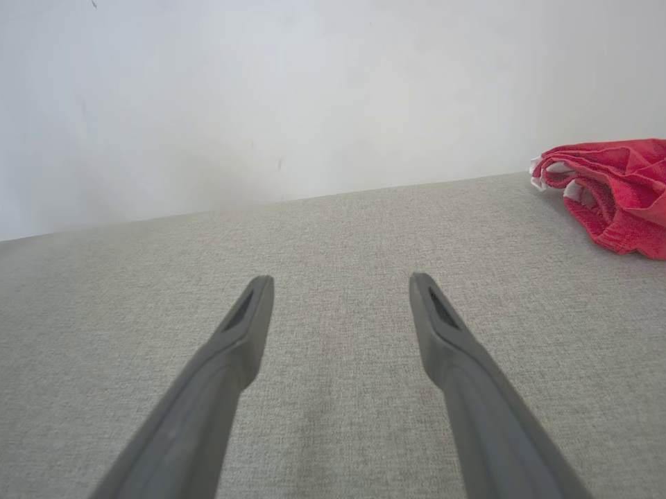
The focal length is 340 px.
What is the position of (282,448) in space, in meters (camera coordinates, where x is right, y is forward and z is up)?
(-0.023, 0.146, -0.089)

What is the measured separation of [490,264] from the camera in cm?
22.6

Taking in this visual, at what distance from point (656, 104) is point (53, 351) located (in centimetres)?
72.8

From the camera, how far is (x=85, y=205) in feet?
1.970

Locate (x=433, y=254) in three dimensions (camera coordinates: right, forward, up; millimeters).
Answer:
(74, 245, -3)

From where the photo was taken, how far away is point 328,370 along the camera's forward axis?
175 mm

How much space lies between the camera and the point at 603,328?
0.168 m

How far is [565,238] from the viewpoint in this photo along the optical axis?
24.0 centimetres

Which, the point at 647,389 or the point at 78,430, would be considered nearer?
the point at 647,389

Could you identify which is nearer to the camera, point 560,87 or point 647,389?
point 647,389

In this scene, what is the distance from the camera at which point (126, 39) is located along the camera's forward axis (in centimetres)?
47.6

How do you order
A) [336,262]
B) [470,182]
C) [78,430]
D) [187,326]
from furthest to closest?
[470,182], [336,262], [187,326], [78,430]

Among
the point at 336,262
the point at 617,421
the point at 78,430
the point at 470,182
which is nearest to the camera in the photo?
the point at 617,421

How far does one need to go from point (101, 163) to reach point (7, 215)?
23.5 cm

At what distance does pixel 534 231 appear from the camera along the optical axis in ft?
0.834

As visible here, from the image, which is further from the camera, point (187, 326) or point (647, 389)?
point (187, 326)

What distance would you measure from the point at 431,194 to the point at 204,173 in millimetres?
373

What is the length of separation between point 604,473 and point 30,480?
0.252 meters

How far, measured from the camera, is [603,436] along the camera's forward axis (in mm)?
126

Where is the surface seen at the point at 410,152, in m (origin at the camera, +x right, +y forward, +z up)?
(0.116, 0.515, 0.146)

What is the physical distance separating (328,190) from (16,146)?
0.500 meters

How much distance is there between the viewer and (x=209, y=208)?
58.4cm

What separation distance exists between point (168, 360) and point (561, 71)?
56.1 centimetres
